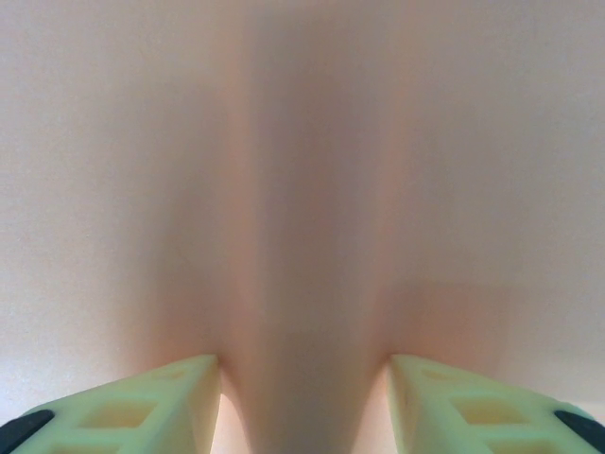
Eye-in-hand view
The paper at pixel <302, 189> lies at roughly 0.074 m from the camera.
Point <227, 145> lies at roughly 0.071 m from the camera.
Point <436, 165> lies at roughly 0.073 m from the camera.
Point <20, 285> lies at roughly 0.082 m from the camera.
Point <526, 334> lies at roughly 0.086 m from the camera.
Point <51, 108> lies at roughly 0.069 m from the camera.
